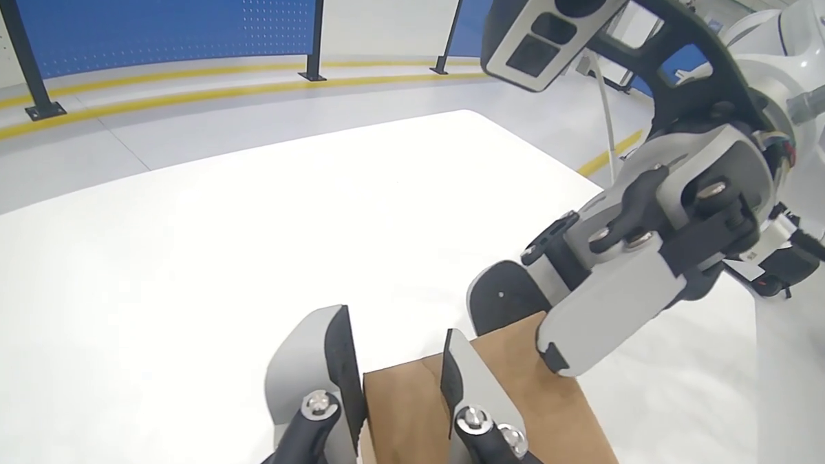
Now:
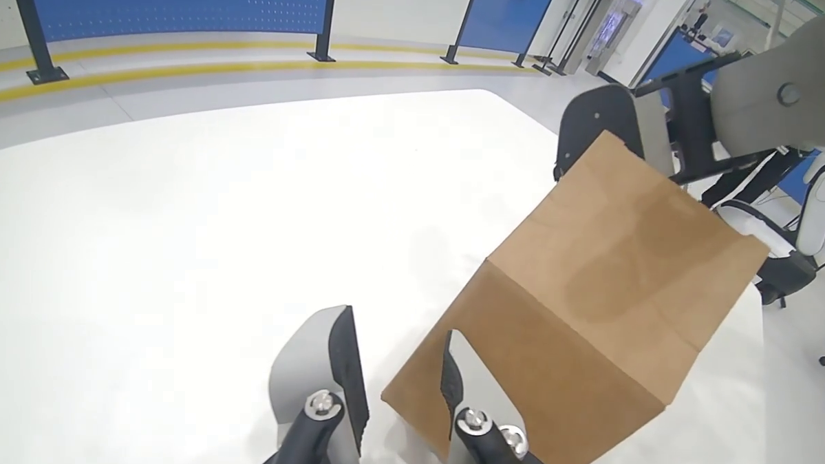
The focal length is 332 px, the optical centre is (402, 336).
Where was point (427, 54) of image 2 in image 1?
[417, 66]
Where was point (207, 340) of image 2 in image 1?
[194, 397]
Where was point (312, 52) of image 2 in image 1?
[303, 72]
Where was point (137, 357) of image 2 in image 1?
[129, 420]
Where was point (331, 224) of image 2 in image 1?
[313, 268]
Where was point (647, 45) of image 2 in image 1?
[636, 42]
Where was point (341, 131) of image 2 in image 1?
[323, 170]
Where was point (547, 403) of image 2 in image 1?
hidden
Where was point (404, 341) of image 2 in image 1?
hidden
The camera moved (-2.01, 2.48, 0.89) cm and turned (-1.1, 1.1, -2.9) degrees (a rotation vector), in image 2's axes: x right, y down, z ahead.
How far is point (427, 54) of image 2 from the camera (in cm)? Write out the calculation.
Match in image 1: (417, 66)
Lens distortion: too large to triangulate
Depth ≈ 271.1 cm
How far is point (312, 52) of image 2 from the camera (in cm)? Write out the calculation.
Match in image 1: (303, 72)
Lens distortion: too large to triangulate
Depth ≈ 206.4 cm
